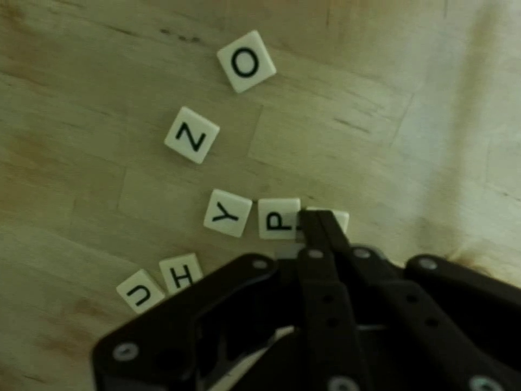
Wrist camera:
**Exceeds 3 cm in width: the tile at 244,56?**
No.

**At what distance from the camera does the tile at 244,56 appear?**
16.2 cm.

